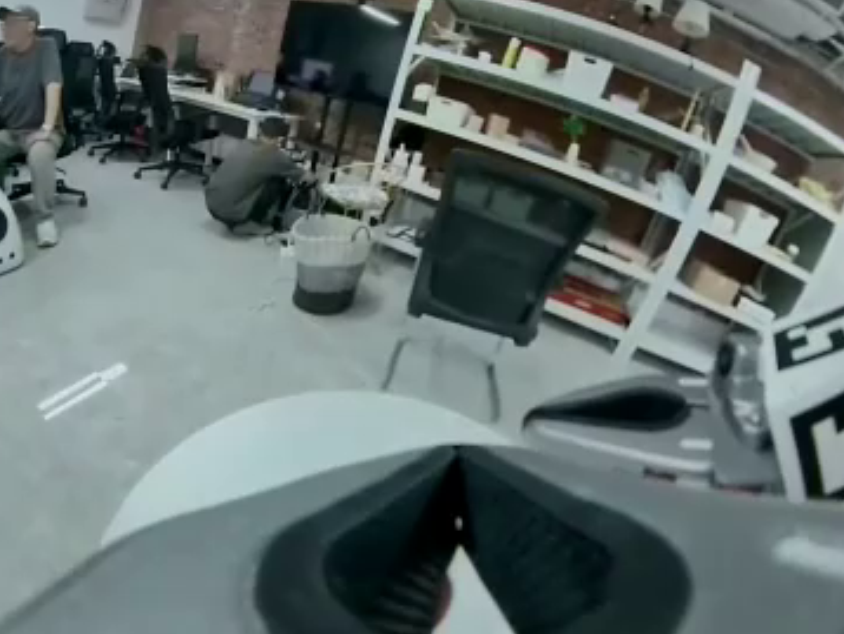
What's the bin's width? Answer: 0.32 m.
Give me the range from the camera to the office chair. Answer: 1.11 m.
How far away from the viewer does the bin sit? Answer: 1.52 m.
